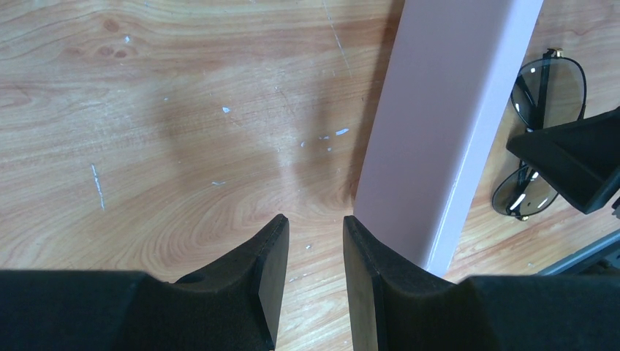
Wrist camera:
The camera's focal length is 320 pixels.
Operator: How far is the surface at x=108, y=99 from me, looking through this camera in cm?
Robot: 14.0
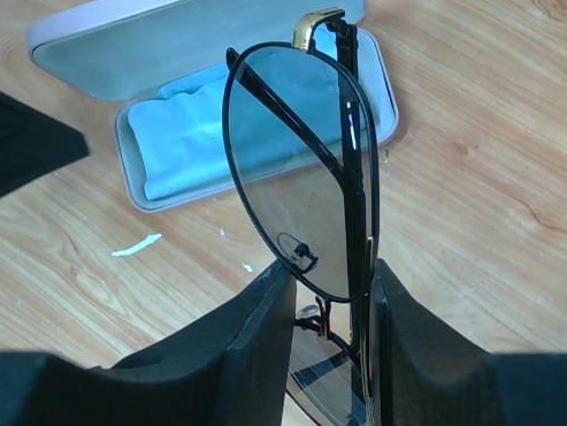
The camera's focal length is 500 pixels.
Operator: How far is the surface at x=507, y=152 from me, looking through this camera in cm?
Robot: 26.1
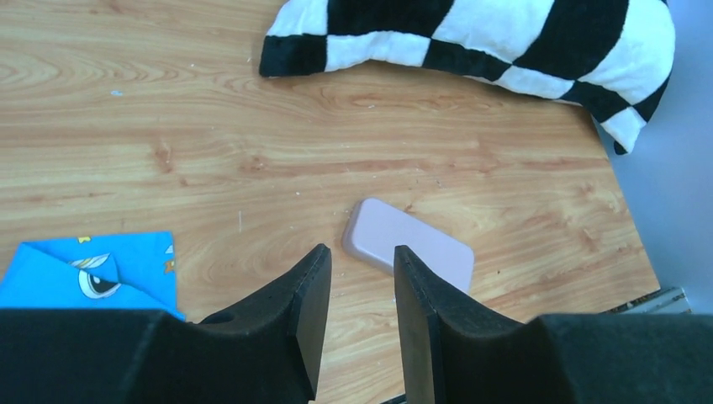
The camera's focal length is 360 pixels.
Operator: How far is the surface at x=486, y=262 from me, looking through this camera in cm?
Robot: 49.8
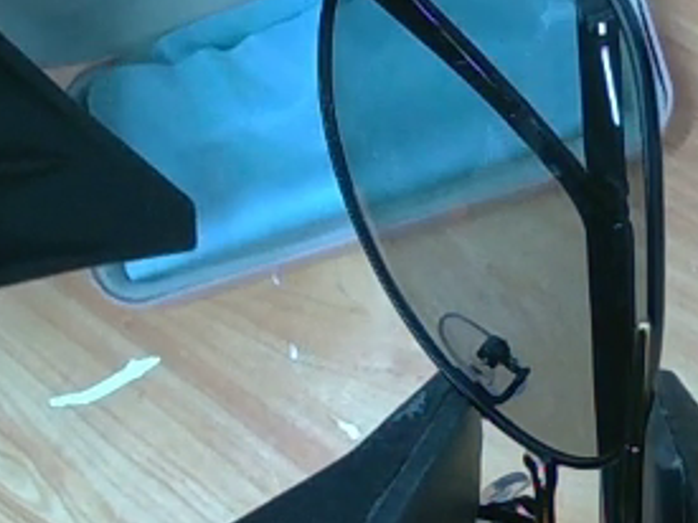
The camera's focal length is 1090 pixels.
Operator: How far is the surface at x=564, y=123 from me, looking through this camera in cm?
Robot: 12.5
